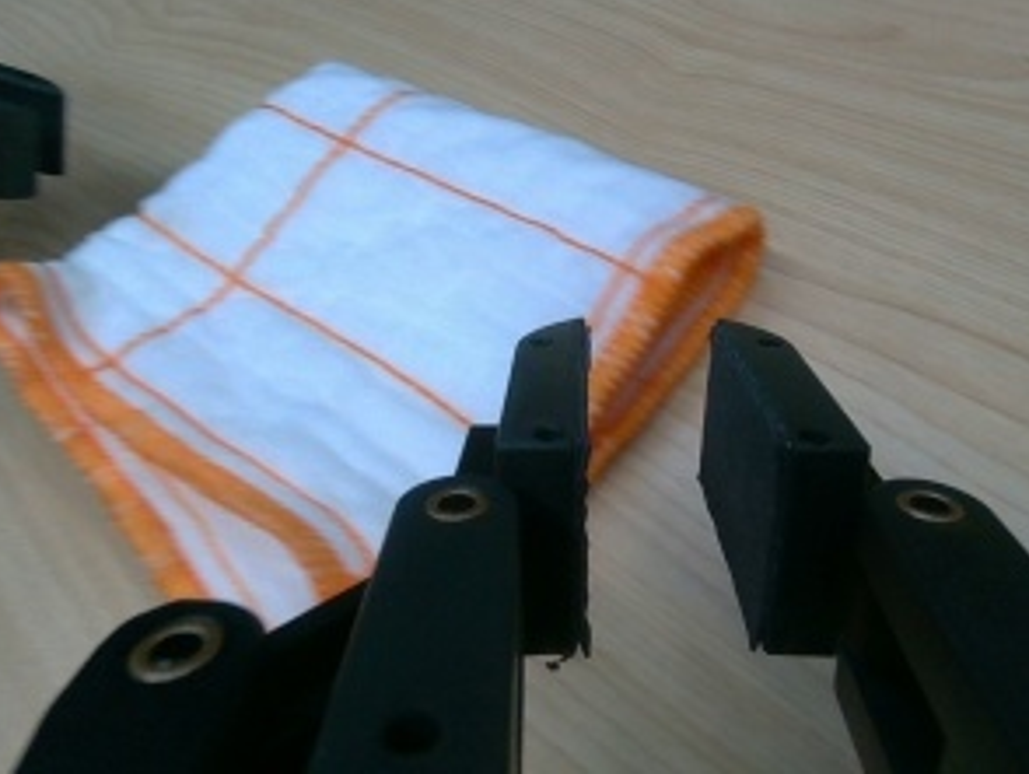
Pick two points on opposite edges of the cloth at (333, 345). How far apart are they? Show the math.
True span ≈ 12.9 cm
Endpoints: (101, 488), (626, 166)
Span in pixels = sqrt((626 - 101)^2 + (488 - 166)^2) = 616 px
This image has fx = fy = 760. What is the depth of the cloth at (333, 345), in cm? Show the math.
Depth = focal length * true span / span in pixels = 760 * 12.9 / 616 = 15.9 cm
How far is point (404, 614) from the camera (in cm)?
5.9
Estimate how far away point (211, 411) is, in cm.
15.9
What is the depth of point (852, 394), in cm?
15.8
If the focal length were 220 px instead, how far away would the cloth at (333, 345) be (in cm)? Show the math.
Depth = focal length * true span / span in pixels = 220 * 12.9 / 616 = 4.6 cm
